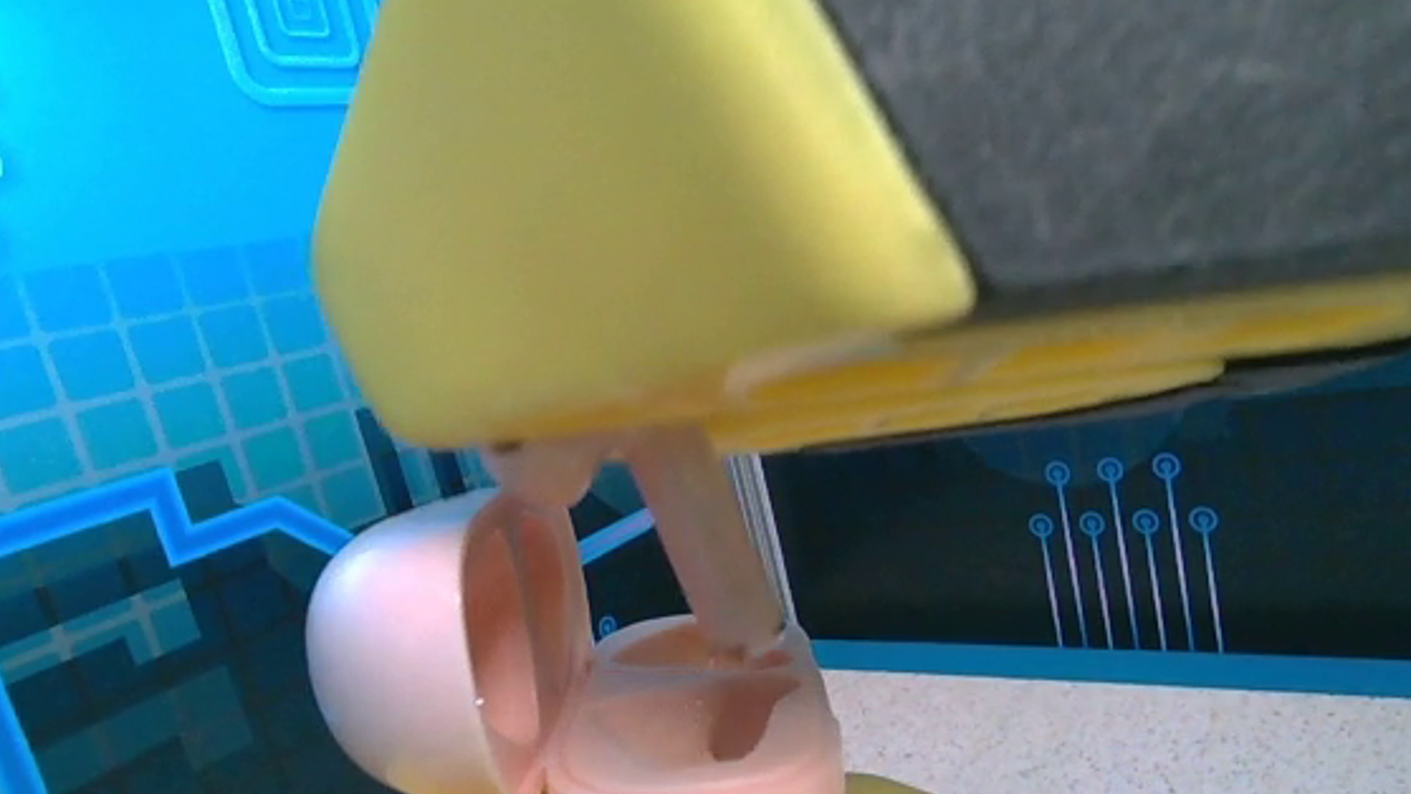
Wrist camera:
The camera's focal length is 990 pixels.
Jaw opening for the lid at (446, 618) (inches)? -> It measures about 0.8 inches.
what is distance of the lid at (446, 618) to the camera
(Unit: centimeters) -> That's 6.3 centimeters.
